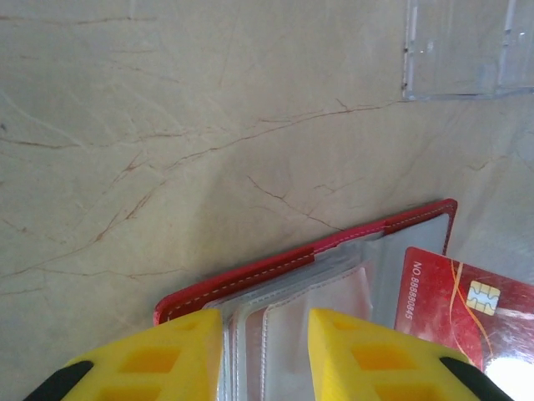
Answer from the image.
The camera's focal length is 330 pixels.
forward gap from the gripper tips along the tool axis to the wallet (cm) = 2.5
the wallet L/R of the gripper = right
